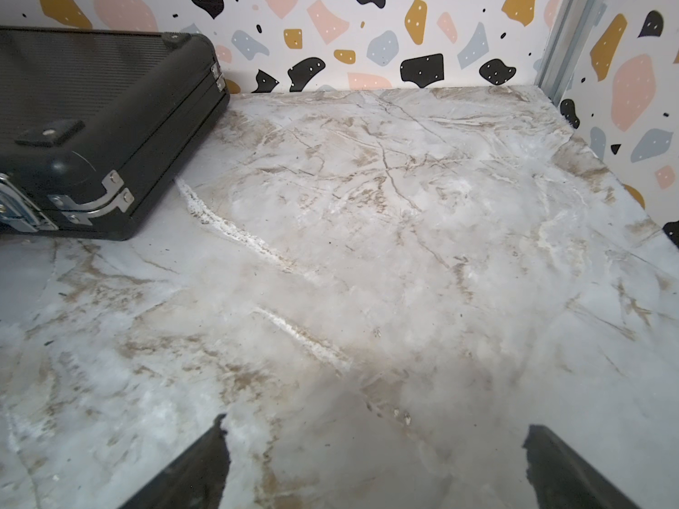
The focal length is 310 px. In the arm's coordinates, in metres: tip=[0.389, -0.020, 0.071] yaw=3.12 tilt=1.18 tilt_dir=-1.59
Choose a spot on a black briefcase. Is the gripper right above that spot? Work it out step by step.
Black briefcase: at (66, 115)
Spot straight below the gripper: (378, 476)
Offset right in the picture ≈ -0.208 m
Offset up in the picture ≈ 0.174 m
Picture right, in the arm's axes = (cos(yaw), sin(yaw)) = (cos(3.12), sin(3.12)) = (-1.000, 0.022)
Picture up, in the arm's axes = (-sin(yaw), cos(yaw)) = (-0.022, -1.000)
Move = offset right * picture right + offset up * picture up = -0.208 * (-1.000, 0.022) + 0.174 * (-0.022, -1.000) = (0.204, -0.179) m
Target = tip + move = (0.389, -0.020) + (0.204, -0.179) = (0.593, -0.199) m
Length of the move = sqrt(0.204^2 + (-0.179)^2) = 0.271 m
Lined up (within 0.02 m)? 0.271 >= 0.02, so no
